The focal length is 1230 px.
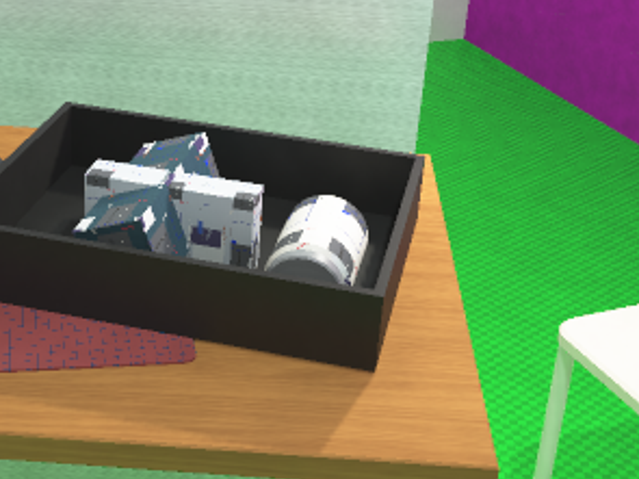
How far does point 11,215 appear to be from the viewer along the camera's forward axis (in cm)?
122.5

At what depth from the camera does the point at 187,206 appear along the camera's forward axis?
1.154m

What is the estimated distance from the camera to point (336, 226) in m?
1.129

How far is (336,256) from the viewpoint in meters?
1.091

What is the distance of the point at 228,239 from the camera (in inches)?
45.73

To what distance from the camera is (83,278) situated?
1085mm

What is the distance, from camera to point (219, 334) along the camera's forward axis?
1.084 m

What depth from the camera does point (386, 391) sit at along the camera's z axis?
1.051 metres

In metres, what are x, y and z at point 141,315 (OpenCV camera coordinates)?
(-0.158, 0.067, 1.090)

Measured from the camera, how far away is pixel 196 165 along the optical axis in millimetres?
1223
